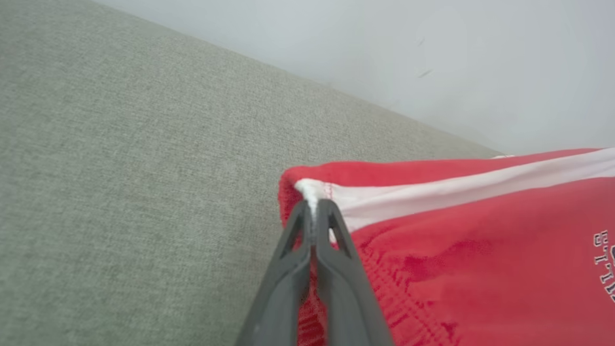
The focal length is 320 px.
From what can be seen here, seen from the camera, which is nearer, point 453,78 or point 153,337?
point 153,337

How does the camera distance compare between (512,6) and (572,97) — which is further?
(572,97)

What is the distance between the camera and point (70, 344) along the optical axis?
0.321 ft

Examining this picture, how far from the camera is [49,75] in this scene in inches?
6.86

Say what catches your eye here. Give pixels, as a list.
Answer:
- elastic waistband (415, 318)

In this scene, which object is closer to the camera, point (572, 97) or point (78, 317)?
point (78, 317)

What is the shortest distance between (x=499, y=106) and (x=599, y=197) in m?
0.321

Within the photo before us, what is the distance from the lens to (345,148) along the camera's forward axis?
0.775 feet

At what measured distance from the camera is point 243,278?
0.441ft

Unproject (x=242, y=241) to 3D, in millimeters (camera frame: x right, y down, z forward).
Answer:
(-30, 32, 147)

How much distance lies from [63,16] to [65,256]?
187 millimetres

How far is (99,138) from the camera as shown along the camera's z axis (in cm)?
15.7

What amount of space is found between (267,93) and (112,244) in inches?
6.29

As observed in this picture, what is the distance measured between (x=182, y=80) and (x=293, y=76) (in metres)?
0.107

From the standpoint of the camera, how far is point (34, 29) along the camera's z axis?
19.7 centimetres

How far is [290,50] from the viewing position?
44.2 cm

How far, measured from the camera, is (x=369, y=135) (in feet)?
0.877

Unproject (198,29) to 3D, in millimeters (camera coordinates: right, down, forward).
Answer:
(-136, -180, 419)
